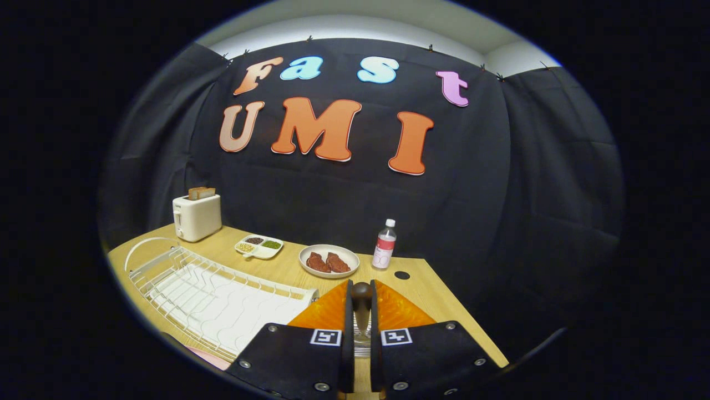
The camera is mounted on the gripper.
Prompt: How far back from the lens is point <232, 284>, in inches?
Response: 11.4 in

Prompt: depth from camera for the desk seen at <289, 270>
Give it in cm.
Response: 43.2 cm

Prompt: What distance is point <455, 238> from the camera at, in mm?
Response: 710 mm

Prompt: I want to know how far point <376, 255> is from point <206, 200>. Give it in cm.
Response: 60.3 cm

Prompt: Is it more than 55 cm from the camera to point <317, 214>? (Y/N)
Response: Y

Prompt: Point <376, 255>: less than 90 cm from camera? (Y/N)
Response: Y

